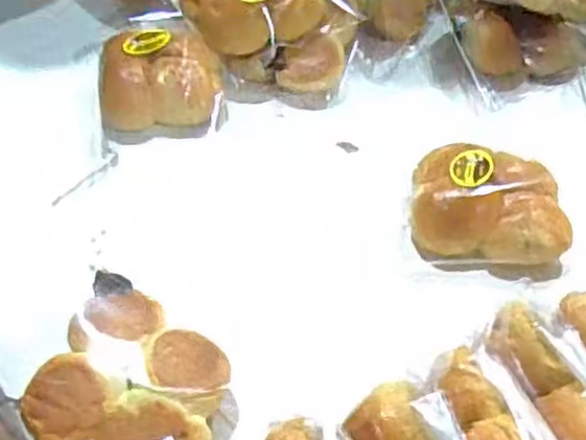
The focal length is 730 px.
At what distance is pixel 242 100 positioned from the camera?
2.057 feet

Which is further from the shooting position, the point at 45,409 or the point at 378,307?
the point at 378,307

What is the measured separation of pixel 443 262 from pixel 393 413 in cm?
20.1

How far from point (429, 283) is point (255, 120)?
8.27 inches

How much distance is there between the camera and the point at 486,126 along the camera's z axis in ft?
2.028

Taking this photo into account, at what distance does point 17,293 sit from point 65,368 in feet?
0.353

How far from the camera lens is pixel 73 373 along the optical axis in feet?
1.409

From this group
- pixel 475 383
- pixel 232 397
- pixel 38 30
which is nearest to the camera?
pixel 475 383

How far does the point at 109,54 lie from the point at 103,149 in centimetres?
8.6

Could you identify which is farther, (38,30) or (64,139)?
(38,30)

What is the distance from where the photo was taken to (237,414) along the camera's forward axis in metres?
0.461

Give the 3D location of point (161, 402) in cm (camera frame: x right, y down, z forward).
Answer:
(-7.4, 10.3, 42.1)

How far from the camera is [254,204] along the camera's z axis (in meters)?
0.577

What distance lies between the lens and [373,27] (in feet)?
2.240

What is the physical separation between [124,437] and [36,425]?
4.9 cm

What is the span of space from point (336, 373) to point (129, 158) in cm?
24.6

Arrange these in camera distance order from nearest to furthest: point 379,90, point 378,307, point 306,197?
point 378,307, point 306,197, point 379,90

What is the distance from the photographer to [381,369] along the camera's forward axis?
49.2cm

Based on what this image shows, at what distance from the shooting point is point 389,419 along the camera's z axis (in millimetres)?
347

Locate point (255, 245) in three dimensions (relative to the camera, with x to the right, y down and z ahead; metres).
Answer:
(-0.028, 0.019, 0.552)

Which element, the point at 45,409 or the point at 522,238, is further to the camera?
the point at 522,238

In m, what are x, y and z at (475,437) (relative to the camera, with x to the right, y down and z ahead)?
(0.086, 0.102, 0.344)

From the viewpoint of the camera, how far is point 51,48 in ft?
2.322
